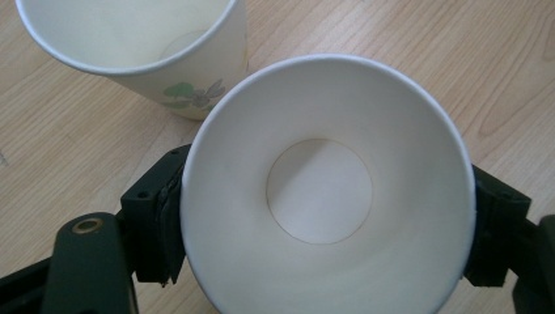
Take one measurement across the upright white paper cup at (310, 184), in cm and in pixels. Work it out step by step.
True size ~ 7.4 cm
Endpoints: (183, 184), (474, 184)
Size in pixels = 474 - 183 = 291 px
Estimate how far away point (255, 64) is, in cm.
16.3
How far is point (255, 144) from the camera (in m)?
0.101
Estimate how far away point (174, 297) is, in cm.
14.3
